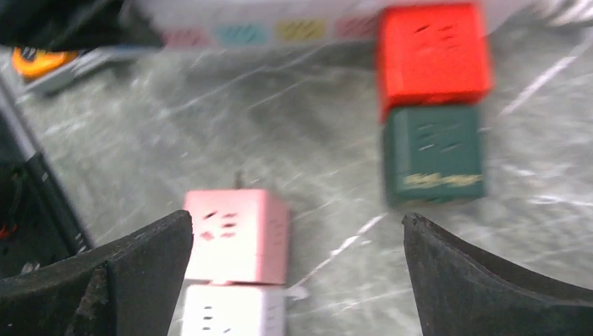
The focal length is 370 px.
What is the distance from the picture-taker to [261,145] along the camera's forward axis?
310 millimetres

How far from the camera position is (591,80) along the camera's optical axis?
250 millimetres

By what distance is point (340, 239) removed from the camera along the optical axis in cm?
27.9

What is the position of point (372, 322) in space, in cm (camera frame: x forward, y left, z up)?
(26.3, -5.5, -11.2)

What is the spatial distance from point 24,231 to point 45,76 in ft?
0.48

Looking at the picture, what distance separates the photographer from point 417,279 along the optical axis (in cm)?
12.6

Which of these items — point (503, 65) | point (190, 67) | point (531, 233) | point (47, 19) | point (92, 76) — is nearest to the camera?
point (47, 19)

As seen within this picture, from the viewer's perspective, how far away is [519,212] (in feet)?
0.81

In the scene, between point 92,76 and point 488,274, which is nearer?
point 488,274

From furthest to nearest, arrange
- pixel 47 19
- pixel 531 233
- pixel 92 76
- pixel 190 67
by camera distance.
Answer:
pixel 92 76 → pixel 190 67 → pixel 531 233 → pixel 47 19

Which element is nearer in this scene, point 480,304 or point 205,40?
point 480,304

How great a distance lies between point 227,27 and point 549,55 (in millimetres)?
231

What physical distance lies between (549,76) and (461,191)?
0.13 meters

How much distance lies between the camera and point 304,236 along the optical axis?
0.29 metres

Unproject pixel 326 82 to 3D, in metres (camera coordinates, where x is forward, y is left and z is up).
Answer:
(0.305, -0.025, 0.071)

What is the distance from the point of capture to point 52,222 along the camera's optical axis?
13.52 inches

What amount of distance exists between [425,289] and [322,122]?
199mm

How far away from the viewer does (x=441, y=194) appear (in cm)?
20.7

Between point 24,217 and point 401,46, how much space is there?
1.203ft

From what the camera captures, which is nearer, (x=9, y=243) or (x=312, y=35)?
(x=312, y=35)

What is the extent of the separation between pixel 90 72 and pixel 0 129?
110mm

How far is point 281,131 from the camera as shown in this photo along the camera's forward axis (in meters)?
0.31

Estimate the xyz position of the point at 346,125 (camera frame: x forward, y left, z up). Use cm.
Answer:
(29.3, -4.0, 3.4)
